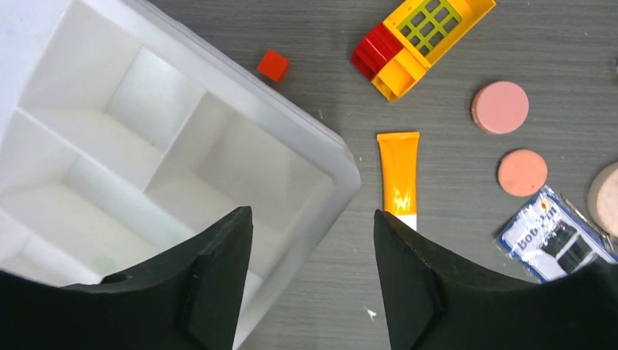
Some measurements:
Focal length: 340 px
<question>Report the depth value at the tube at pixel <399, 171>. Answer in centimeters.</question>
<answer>37.8 centimeters</answer>
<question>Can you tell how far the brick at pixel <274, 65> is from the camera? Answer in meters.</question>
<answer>0.364 meters</answer>
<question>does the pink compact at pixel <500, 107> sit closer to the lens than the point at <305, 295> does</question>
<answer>Yes</answer>
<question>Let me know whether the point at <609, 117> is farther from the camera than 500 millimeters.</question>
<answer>No</answer>
